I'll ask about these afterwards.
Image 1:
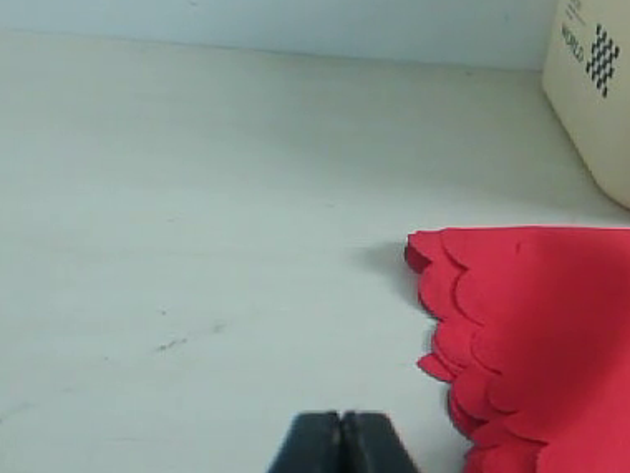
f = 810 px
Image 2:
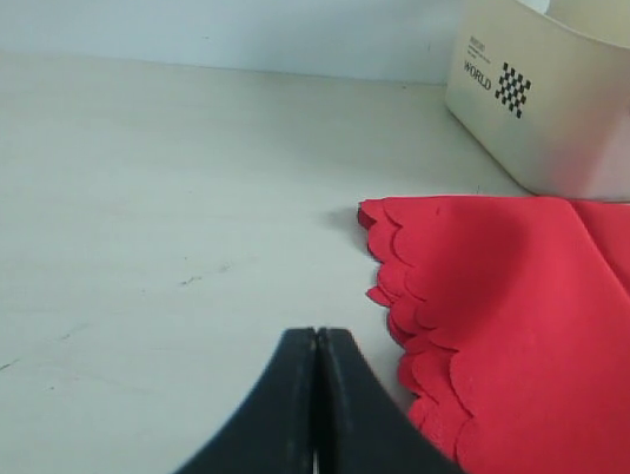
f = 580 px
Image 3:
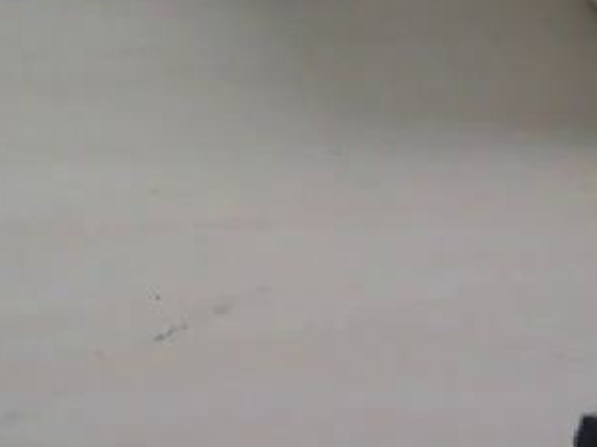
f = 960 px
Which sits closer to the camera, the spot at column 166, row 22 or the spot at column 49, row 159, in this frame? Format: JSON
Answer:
{"result": "spot at column 49, row 159"}
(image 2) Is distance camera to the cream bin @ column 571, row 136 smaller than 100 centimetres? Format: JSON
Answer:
{"result": true}
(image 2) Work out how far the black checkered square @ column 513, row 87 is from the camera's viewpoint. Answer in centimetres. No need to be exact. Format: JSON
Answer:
{"result_cm": 50}
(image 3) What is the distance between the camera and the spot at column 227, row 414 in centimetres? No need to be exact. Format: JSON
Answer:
{"result_cm": 35}
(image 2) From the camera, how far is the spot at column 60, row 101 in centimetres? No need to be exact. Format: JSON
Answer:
{"result_cm": 54}
